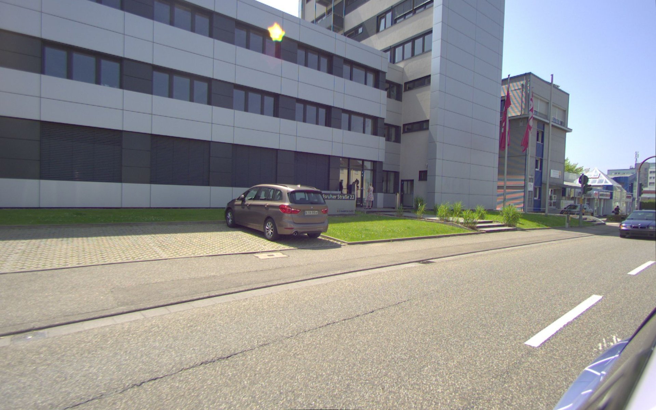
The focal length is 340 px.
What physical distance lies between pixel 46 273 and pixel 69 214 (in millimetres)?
7603

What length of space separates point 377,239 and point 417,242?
130cm

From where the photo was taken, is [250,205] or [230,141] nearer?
[250,205]

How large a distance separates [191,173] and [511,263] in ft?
47.9

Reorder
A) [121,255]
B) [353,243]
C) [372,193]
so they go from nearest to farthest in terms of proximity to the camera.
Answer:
1. [121,255]
2. [353,243]
3. [372,193]

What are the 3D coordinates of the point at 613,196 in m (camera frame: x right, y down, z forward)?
(42.85, -0.59, 50.19)

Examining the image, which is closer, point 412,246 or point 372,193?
point 412,246

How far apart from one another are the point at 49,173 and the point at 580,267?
18.3m

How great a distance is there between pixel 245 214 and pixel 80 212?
6.84 metres

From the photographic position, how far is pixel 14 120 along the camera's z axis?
12987 millimetres

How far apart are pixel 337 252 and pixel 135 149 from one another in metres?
11.7

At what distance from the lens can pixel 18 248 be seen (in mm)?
7326

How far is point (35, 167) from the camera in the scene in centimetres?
1344

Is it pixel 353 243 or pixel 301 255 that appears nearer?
pixel 301 255

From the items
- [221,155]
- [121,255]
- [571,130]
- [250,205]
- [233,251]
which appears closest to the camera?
[121,255]

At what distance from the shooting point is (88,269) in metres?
6.11

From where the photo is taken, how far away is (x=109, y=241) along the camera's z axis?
28.2 feet

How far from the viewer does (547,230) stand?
17382 millimetres

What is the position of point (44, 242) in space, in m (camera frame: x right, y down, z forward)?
(-6.57, 0.94, 7.99)

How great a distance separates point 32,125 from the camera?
43.7ft

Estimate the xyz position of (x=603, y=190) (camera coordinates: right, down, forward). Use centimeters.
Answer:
(3848, -147, 4669)

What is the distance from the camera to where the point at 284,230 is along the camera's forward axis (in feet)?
31.0

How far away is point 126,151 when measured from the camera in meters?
15.3
